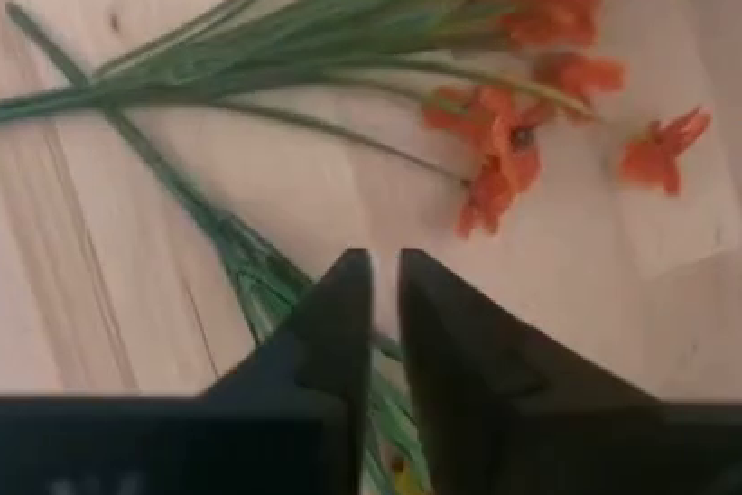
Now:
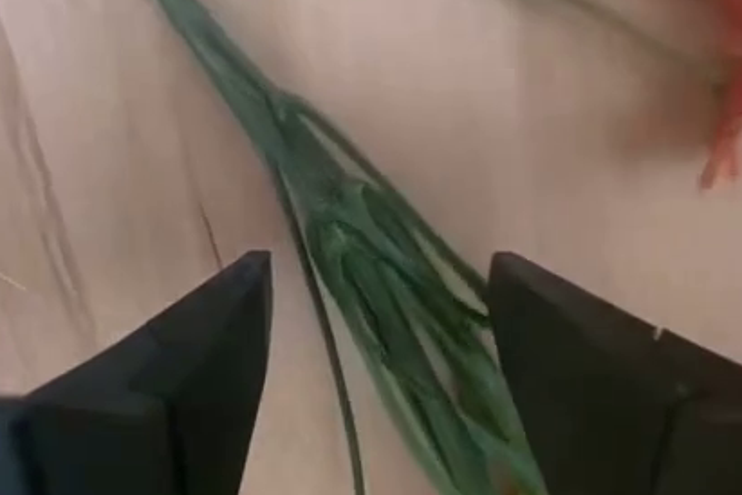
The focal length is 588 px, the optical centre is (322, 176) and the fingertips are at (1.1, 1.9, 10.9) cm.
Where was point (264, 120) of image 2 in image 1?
[211, 226]
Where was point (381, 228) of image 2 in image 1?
[279, 278]
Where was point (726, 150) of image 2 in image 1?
[471, 215]
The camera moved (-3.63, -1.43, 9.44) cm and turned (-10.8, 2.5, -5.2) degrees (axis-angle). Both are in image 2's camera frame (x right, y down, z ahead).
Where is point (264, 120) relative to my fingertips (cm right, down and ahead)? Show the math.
Same point in image 1: (211, 226)
Lens distortion: small
With the camera's turn undone = (211, 226) rotated by (10.8, -2.5, 5.2) degrees = (185, 103)
Shift in x = 185 - 264 = -79 px
Pixels from centre = 185 - 322 = -137 px
Depth = (focal length * move right - pixels from centre * move ahead) / shift = (588 * (-3.63) - (-137) * 9.44) / (-79) = (-2134.44 - (-1293.28)) / (-79) = -841.16 / (-79) = 10.6 cm
Right of the camera = (x - centre x) * depth / focal length = (264 - 322) * 10.6 / 588 = -1.0 cm
Down from the camera = (y - centre y) * depth / focal length = (120 - 176) * 10.6 / 588 = -1.0 cm
From the fingertips = (right, down, depth) - fingertips = (-1.0, -1.0, 10.6) - (1.1, 1.9, 10.9) = (-2.1, -2.9, -0.3) cm
Between the fingers? no
